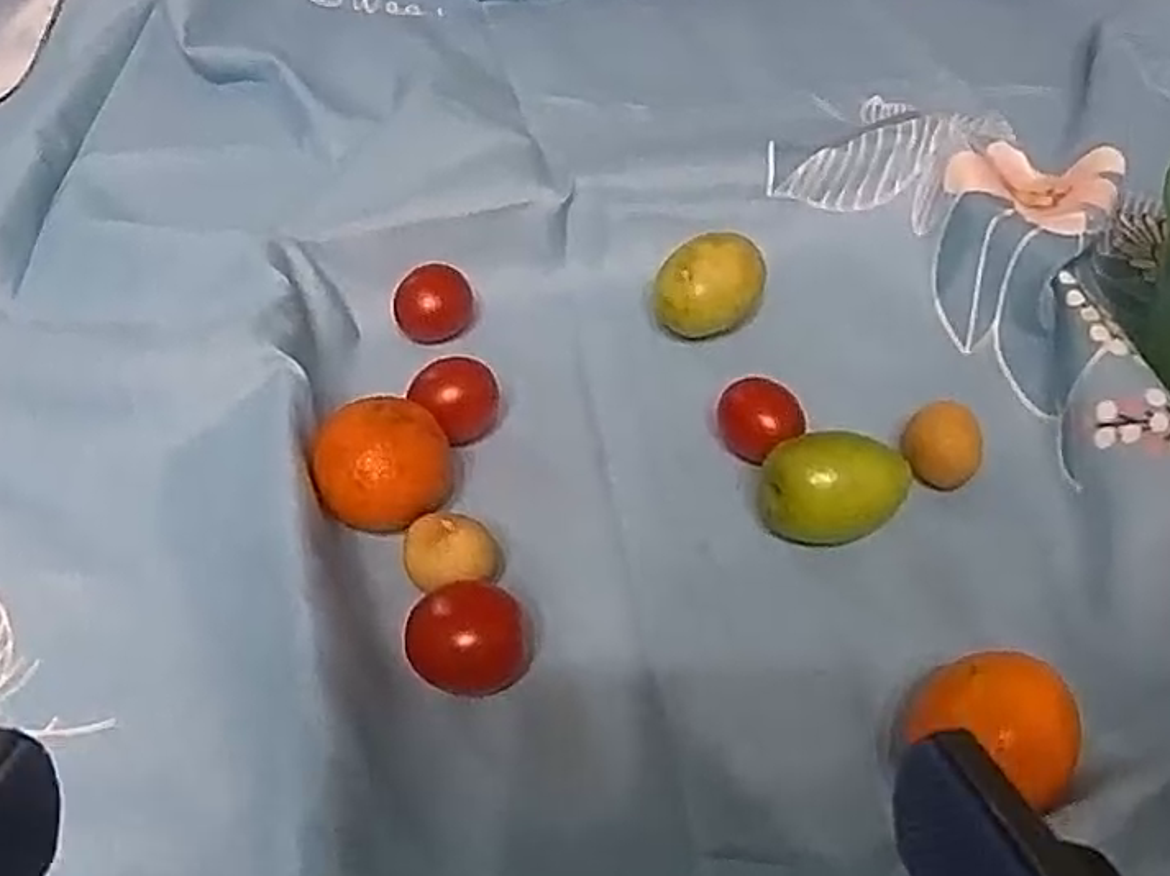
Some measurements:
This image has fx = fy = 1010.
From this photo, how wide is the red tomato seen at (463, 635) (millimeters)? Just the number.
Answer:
31
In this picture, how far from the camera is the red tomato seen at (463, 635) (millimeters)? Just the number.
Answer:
253
